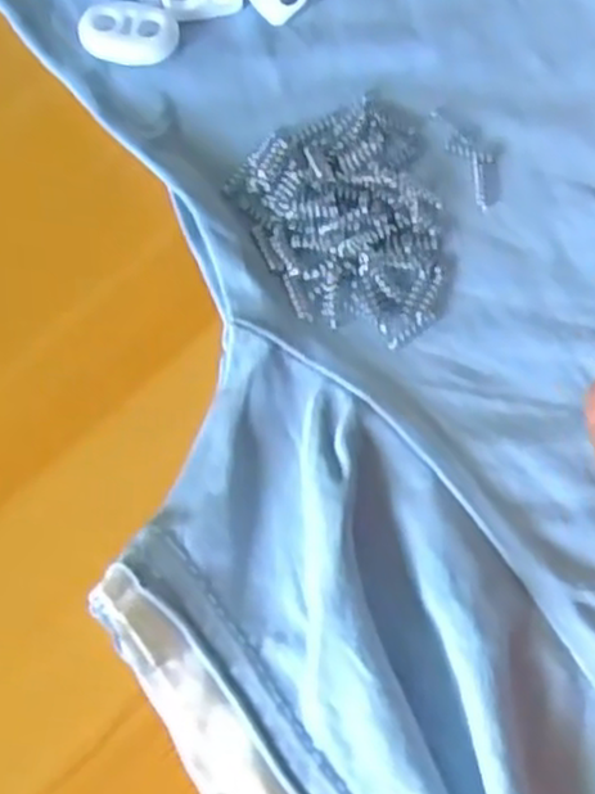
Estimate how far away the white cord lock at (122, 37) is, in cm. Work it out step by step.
Opposite edges: (77, 26), (179, 41)
Real span ≈ 2.4 cm
Span in the image = √((179 − 77)² + (41 − 26)²) = 103 px
Focal length ≈ 980 px
Depth = focal length × real span / span in the image = 980 × 2.4 / 103 = 22.8 cm
